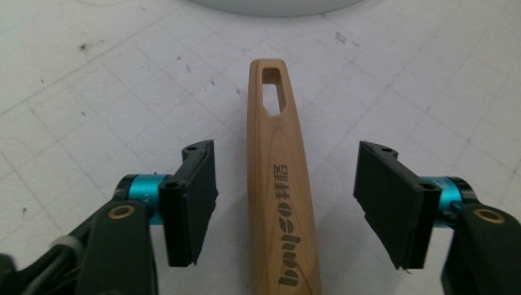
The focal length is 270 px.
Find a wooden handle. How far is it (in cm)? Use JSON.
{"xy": [286, 273], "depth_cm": 8.3}
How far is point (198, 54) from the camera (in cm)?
14.8
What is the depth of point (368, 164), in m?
0.089
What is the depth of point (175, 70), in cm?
14.3
